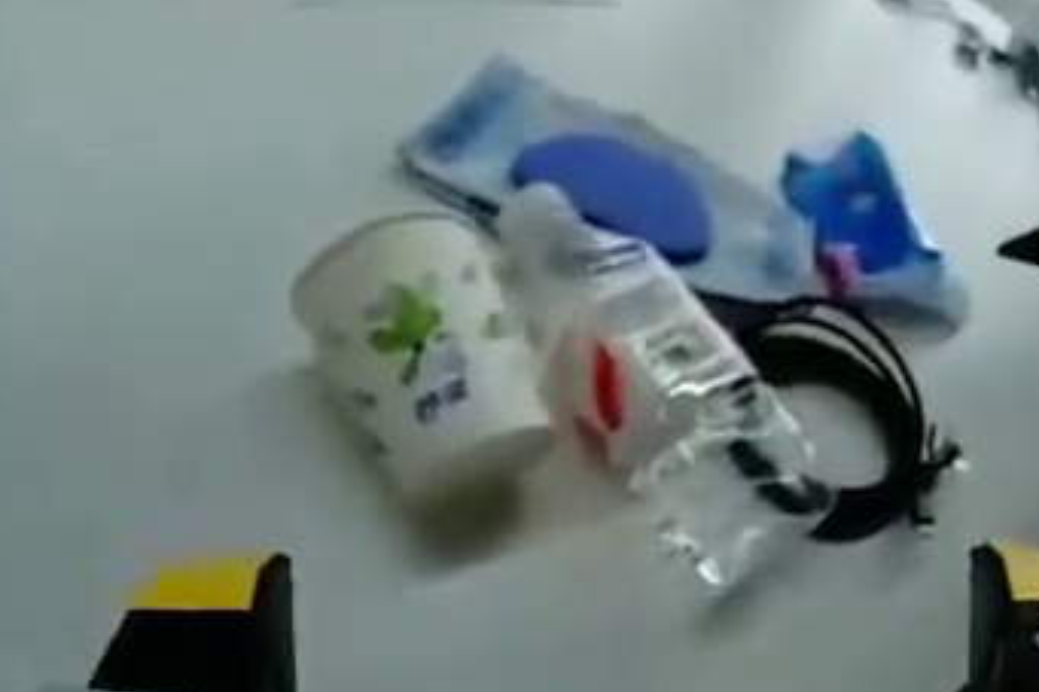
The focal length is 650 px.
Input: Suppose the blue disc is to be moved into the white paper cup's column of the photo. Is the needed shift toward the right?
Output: No.
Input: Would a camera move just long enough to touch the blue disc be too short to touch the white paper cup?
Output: No.
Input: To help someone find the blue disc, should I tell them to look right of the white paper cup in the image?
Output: Yes.
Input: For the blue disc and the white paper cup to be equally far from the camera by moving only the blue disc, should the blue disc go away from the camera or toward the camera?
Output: Toward the camera.
